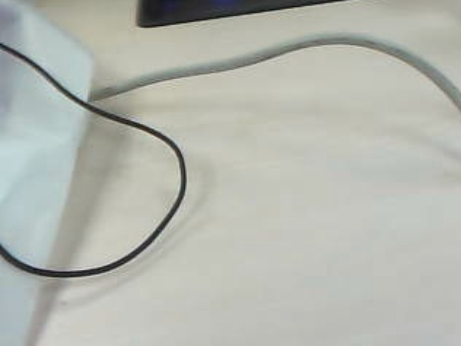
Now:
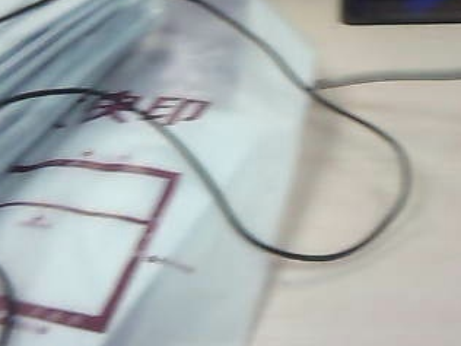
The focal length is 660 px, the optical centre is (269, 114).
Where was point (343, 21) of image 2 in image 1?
[139, 24]
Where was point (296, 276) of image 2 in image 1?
[74, 294]
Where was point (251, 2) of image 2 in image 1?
[23, 18]
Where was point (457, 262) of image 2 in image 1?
[234, 249]
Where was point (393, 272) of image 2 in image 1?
[172, 271]
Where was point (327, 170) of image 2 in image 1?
[115, 179]
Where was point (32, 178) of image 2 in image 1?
out of view
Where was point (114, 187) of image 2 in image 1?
out of view
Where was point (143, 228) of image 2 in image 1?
out of view
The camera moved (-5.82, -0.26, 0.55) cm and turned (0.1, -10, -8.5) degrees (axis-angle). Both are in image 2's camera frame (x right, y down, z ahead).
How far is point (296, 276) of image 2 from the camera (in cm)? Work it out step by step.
In image 1: (74, 294)
Lens distortion: small
Without the rotation = (74, 294) rotated by (-0.1, 10, 8.5) degrees = (171, 267)
Shift in x = 171 - 296 = -125 px
Pixels from centre = 171 - 269 = -98 px
Depth = (focal length · move right - pixels from centre · move ahead) / shift = (660 · (-5.82) - (-98) · 0.55) / (-125) = (-3841.2 - (-53.9)) / (-125) = -3787.3 / (-125) = 30.3 cm
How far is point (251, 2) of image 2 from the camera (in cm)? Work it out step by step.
In image 1: (23, 18)
Lens distortion: small
Without the rotation = (23, 18) rotated by (-0.1, 10, 8.5) degrees = (163, -2)
Shift in x = 163 - 251 = -88 px
Pixels from centre = 163 - 269 = -106 px
Depth = (focal length · move right - pixels from centre · move ahead) / shift = (660 · (-5.82) - (-106) · 0.55) / (-88) = (-3841.2 - (-58.3)) / (-88) = -3782.9 / (-88) = 43.0 cm
